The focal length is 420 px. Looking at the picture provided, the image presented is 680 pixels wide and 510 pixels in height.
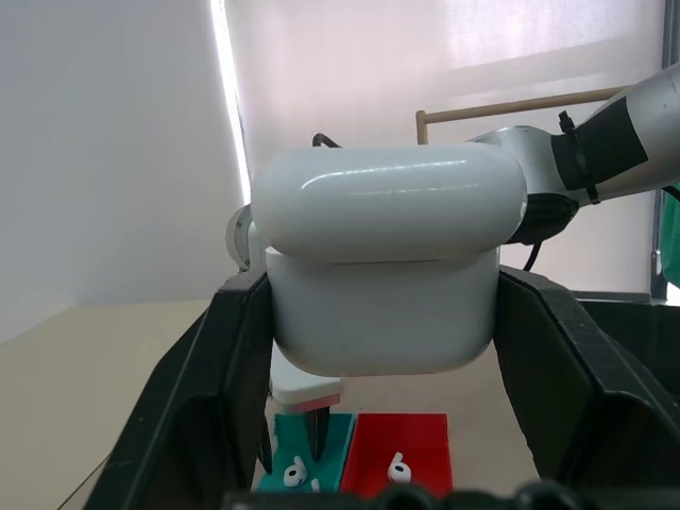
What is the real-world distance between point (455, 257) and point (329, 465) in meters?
0.288

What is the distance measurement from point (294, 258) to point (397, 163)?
2.8 cm

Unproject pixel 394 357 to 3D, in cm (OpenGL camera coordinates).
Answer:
(1.1, -2.3, -9.2)

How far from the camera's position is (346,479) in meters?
0.300

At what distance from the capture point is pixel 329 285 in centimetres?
8.9

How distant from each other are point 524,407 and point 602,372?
0.022 meters

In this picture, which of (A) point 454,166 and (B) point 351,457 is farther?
(B) point 351,457

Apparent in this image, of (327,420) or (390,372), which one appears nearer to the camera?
(390,372)

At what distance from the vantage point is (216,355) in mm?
66

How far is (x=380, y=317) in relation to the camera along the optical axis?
0.091m

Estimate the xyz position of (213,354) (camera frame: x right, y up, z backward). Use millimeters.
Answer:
(-20, -16, -66)

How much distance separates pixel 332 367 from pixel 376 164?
4.6cm

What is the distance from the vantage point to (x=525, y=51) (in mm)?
963

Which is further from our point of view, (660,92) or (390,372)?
(660,92)

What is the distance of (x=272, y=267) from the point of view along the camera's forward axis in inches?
3.58

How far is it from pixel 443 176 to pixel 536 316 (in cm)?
3.0

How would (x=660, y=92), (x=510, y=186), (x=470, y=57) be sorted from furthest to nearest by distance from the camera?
(x=470, y=57) → (x=660, y=92) → (x=510, y=186)

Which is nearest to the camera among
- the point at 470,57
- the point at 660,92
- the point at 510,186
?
the point at 510,186

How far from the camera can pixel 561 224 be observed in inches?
12.07

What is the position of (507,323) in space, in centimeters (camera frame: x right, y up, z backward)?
(3.5, -1.5, -8.9)

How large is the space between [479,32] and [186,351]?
3.644 feet

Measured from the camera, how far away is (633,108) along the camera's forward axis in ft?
0.866

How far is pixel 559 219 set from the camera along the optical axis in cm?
30.1
